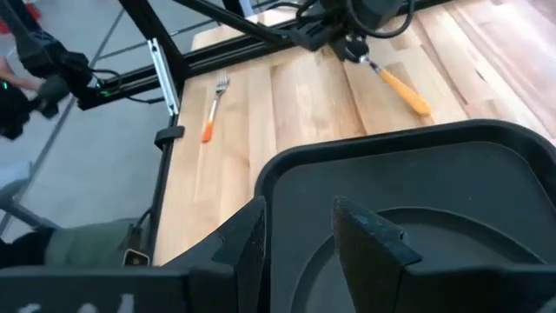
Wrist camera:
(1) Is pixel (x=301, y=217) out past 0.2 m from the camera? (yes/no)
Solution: Yes.
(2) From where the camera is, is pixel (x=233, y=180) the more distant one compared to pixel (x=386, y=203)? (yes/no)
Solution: Yes.
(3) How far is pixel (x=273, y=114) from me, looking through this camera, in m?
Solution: 0.498 m.
